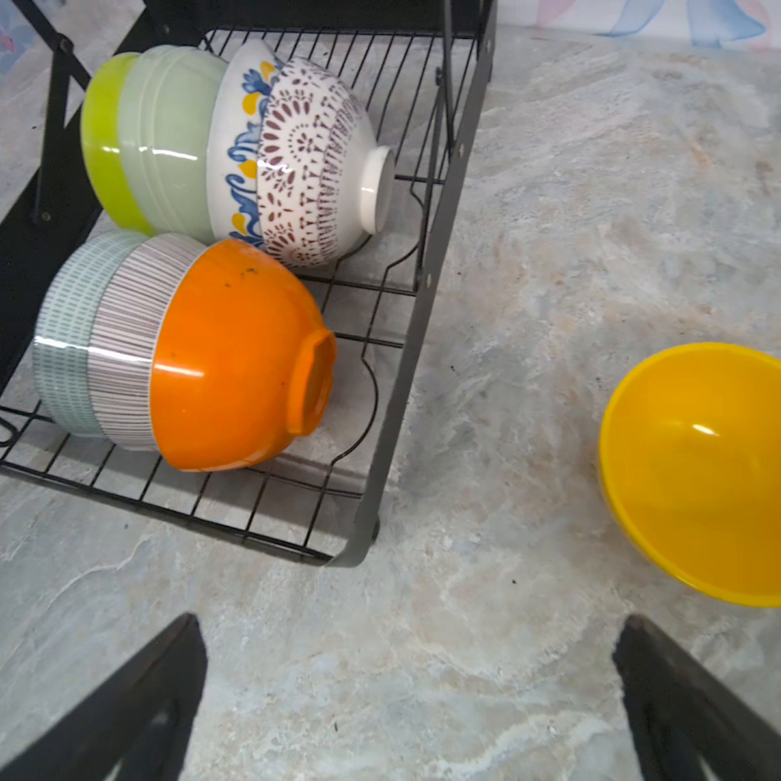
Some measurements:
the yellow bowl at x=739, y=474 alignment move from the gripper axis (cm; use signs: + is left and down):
-17.5, 5.6
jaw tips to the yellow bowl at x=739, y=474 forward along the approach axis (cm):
13.3
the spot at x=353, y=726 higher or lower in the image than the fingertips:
lower
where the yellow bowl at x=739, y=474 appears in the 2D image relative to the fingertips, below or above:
above
